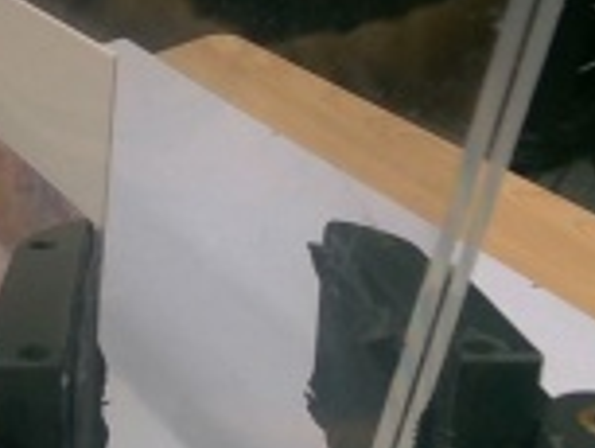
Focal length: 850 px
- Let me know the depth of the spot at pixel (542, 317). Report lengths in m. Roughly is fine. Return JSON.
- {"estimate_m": 0.43}
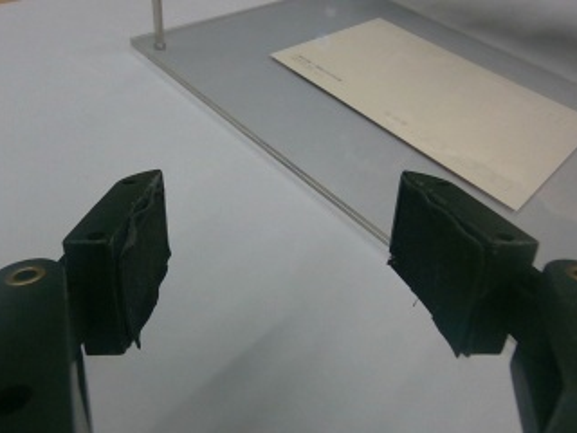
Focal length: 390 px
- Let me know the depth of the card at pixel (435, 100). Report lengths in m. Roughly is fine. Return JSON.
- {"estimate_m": 0.27}
